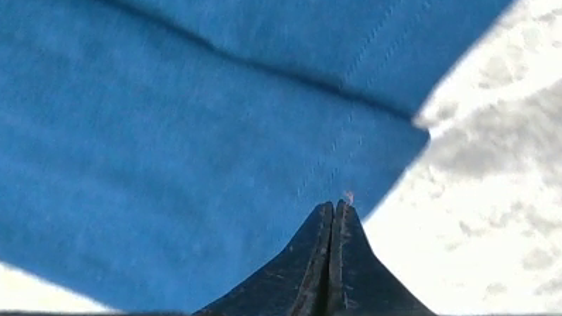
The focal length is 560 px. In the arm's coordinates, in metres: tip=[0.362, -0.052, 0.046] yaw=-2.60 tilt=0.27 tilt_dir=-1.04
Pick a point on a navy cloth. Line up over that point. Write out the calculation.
Navy cloth: at (178, 24)
Going straight down, the gripper lands at: (337, 158)
Gap right in the picture: about -0.041 m
Gap up in the picture: about 0.044 m
Picture right, in the arm's axes = (cos(yaw), sin(yaw)) = (cos(-2.60), sin(-2.60)) = (-0.857, -0.516)
Picture up, in the arm's axes = (-sin(yaw), cos(yaw)) = (0.516, -0.857)
Move = gap right * picture right + gap up * picture up = -0.041 * (-0.857, -0.516) + 0.044 * (0.516, -0.857) = (0.058, -0.017) m
Target = tip + move = (0.362, -0.052) + (0.058, -0.017) = (0.420, -0.069) m
Length of the move = sqrt(0.058^2 + (-0.017)^2) = 0.060 m
Lined up to begin with (within 0.02 m)? 0.060 >= 0.02, so no
